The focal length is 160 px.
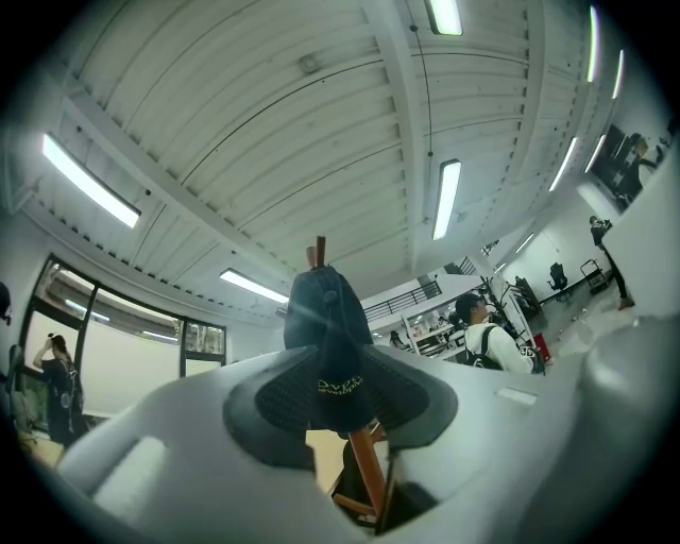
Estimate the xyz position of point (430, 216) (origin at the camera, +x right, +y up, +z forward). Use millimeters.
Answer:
(1330, 793, 2091)

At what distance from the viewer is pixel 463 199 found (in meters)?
1.927

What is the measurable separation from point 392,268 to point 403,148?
7.649 feet

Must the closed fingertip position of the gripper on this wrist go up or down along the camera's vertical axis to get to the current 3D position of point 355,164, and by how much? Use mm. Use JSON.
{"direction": "up", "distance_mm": 1008}

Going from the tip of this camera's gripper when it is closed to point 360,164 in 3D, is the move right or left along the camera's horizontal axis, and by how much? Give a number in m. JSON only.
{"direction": "right", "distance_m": 0.183}

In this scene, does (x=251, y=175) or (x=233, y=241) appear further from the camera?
(x=233, y=241)

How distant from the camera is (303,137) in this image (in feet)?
3.259

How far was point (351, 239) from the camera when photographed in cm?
216.0

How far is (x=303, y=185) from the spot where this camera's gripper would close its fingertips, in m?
1.524

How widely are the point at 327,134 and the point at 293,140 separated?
0.868ft

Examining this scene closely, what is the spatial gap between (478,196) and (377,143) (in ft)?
6.560

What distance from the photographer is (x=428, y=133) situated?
3.577 feet

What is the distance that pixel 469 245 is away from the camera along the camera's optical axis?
2977 mm

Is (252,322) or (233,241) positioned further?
(252,322)

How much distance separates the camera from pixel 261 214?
1.466 metres

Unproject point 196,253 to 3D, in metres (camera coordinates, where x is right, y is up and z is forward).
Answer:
(-1.773, 0.211, 1.586)

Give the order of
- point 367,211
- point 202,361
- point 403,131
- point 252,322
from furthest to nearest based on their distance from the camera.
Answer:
point 252,322, point 202,361, point 367,211, point 403,131

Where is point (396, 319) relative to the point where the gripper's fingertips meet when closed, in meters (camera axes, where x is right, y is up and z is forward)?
(2.697, -2.264, 7.062)

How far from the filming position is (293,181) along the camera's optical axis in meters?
1.282

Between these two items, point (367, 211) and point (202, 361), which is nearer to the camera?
point (367, 211)

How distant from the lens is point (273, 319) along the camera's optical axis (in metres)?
4.069

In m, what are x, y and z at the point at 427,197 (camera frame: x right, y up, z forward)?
(1.115, 0.932, 1.781)

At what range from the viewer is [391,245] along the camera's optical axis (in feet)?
8.290

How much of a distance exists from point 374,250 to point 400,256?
0.675 m

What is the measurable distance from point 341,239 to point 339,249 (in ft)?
0.639

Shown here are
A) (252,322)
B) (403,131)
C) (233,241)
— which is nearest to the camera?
(403,131)

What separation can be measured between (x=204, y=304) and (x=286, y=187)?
2.703 metres
